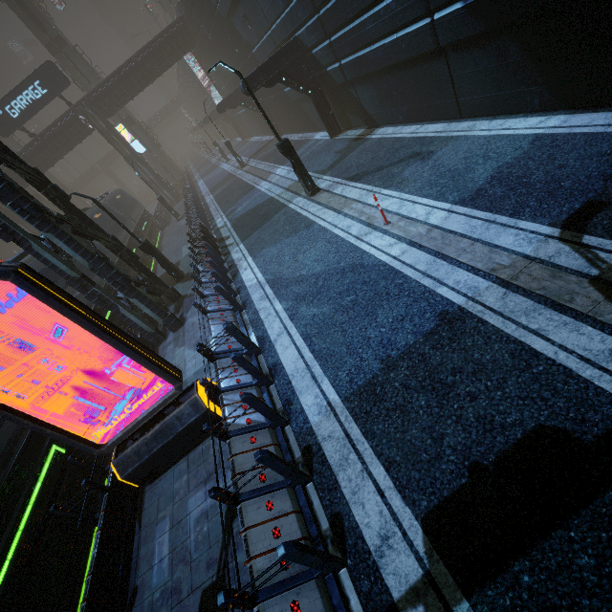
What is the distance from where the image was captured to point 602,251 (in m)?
4.83

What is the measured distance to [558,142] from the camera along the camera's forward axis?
7.07 m

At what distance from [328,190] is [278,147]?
2.61 m

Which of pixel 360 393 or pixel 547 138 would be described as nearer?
pixel 360 393

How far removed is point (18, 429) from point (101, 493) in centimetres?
469

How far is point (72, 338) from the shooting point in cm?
1077

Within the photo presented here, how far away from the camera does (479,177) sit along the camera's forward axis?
7828mm

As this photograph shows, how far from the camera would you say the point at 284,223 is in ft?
43.3

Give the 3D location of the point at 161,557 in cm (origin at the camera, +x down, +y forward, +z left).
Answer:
(457, 557, 264)

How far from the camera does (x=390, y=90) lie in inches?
491

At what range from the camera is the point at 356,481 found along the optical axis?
4582 mm

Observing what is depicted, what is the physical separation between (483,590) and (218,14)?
30742 mm

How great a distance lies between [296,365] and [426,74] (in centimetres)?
1080

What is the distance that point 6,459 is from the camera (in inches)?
275

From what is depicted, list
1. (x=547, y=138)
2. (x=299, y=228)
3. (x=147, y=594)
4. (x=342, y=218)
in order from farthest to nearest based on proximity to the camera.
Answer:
(x=299, y=228) → (x=342, y=218) → (x=547, y=138) → (x=147, y=594)

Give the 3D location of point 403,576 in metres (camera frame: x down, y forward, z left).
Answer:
(3.18, 3.60, -1.14)

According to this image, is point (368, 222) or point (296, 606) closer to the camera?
point (296, 606)

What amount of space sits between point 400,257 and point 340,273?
1660 millimetres

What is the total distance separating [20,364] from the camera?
1057cm

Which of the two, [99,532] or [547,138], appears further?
[547,138]

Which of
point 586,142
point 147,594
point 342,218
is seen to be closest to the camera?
point 147,594

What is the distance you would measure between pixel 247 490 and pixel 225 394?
7.15 ft

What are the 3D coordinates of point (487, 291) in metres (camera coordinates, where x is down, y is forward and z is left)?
(-0.27, 5.51, -3.26)
